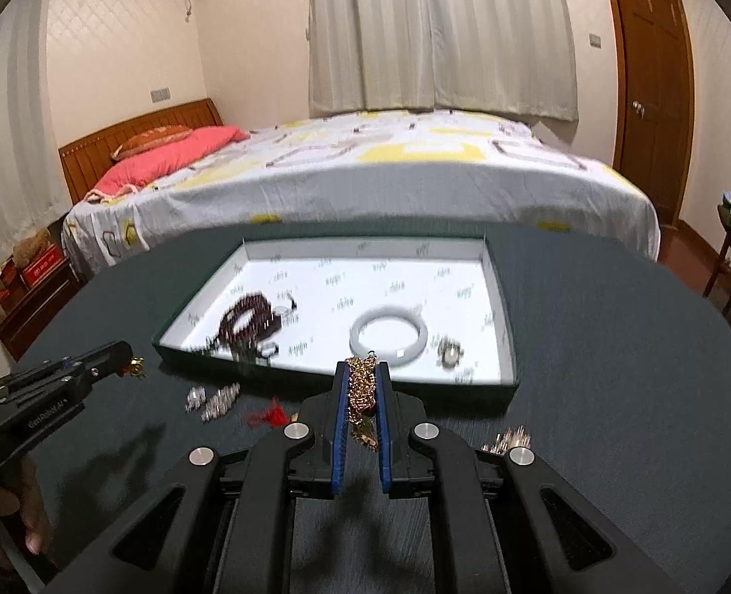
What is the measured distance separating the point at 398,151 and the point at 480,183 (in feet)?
0.66

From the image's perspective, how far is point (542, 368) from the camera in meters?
0.23

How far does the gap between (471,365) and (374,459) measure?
4.33 inches

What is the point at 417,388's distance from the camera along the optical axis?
7.72 inches

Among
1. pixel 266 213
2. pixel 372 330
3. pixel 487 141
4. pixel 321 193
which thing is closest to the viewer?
pixel 372 330

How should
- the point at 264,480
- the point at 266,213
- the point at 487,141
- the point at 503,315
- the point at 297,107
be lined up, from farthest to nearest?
the point at 297,107, the point at 487,141, the point at 266,213, the point at 503,315, the point at 264,480

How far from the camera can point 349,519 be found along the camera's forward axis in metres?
0.15

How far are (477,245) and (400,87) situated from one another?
5.362 feet

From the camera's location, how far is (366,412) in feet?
0.39

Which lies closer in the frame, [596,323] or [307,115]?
[596,323]

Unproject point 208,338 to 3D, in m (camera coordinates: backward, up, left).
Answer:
(-0.298, -0.044, 0.169)

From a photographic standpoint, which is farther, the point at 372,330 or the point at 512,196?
the point at 512,196

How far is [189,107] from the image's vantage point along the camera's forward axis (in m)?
1.59

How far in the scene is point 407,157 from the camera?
53.5 centimetres

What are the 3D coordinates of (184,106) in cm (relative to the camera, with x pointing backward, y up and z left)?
(-154.5, 132.4, 125.2)

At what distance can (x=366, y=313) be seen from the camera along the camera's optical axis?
0.29 meters

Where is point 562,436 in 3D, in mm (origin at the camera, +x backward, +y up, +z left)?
(-174, -102, -145)

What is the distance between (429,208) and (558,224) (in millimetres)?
245

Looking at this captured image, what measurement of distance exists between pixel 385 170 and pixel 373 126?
738 mm

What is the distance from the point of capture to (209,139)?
4.239ft

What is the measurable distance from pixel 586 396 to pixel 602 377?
31mm

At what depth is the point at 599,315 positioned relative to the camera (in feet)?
0.87

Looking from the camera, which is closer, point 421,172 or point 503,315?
point 503,315
